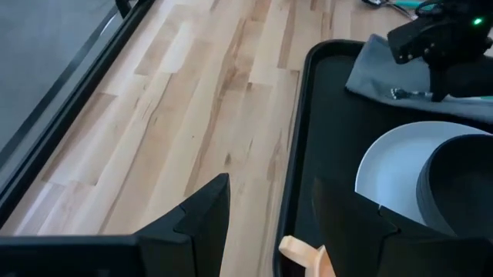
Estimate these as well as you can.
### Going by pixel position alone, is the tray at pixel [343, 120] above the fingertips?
Yes

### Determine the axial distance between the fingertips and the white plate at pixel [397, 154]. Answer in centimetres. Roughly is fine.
23

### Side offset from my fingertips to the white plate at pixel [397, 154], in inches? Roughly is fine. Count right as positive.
+8

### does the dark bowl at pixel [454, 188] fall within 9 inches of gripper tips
No

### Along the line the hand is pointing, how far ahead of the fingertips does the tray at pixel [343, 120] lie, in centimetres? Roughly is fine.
29

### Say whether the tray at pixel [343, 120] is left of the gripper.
No

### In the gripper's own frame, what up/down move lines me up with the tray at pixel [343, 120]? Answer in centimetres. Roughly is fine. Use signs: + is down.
+5

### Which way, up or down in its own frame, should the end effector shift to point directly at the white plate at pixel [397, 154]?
down

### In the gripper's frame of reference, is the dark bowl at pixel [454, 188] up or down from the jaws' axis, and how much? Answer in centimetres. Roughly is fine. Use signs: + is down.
+11

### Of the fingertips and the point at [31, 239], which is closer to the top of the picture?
The fingertips

